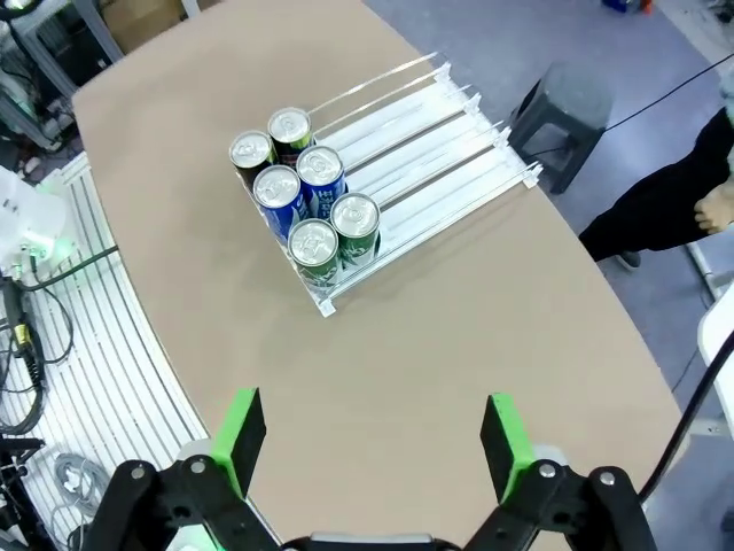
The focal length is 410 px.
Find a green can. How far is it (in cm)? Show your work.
Pixel: (356, 212)
Edge pixels: (336, 230), (377, 230)
Size in pixels = 377 - 336 = 41 px
True size ≈ 4.2 cm
Distance from the camera = focal length · true size / size in pixels = 410 · 4.2 / 41 = 42.0 cm
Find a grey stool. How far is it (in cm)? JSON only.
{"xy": [569, 100], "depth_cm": 117.3}
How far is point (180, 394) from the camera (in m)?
0.647
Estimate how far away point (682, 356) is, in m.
1.420
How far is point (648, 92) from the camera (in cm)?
169.7
